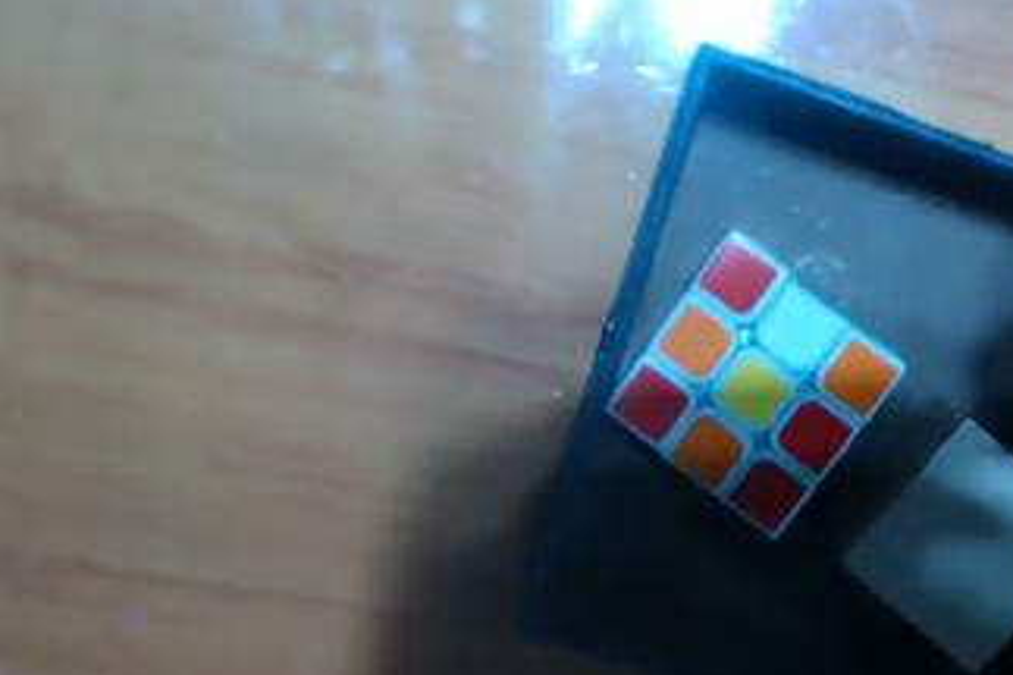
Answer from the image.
If this photo were flipped vertically, top to bottom, would the multicoloured puzzle cube located at 751,394 be on the right or left side of the grey block located at 983,538?
left
Along the image's horizontal, which way should someone push the multicoloured puzzle cube located at 751,394 to move it toward the grey block located at 983,538, right or left?
right
Trimming the picture strip by strip from its top, does the multicoloured puzzle cube located at 751,394 survive longer than the grey block located at 983,538?
no
